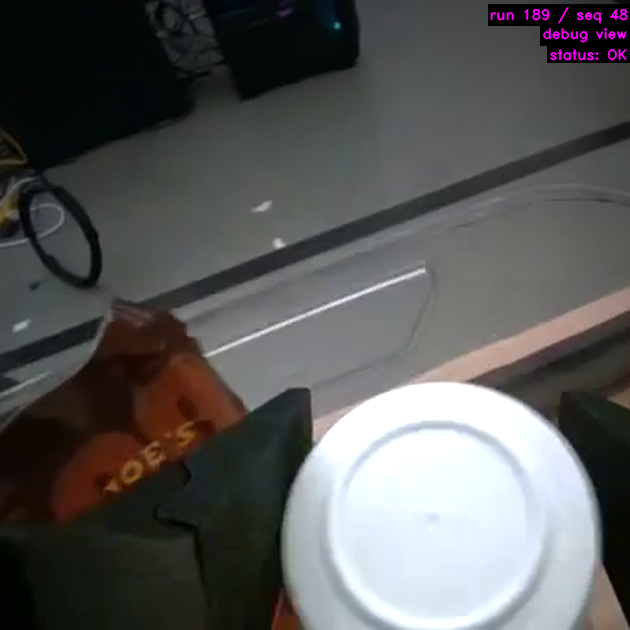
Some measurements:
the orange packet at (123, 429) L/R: left
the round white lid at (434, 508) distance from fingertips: 3 centimeters
